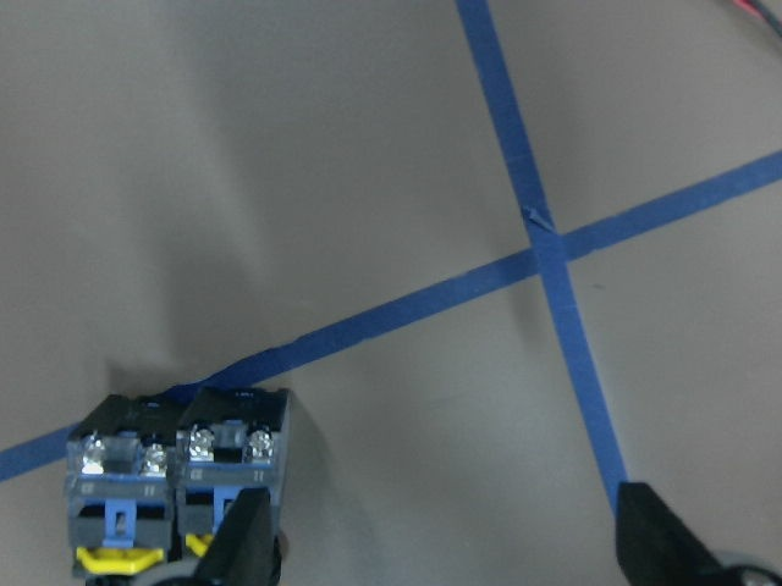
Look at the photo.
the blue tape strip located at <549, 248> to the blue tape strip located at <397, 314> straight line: 5.8 centimetres
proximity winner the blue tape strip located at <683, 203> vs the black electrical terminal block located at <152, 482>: The black electrical terminal block
